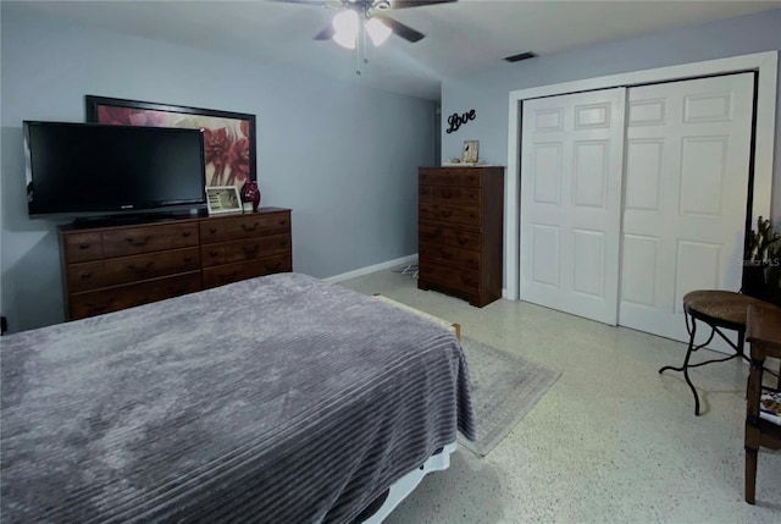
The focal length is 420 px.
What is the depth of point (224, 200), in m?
3.725
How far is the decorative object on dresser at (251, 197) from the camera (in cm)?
378.5
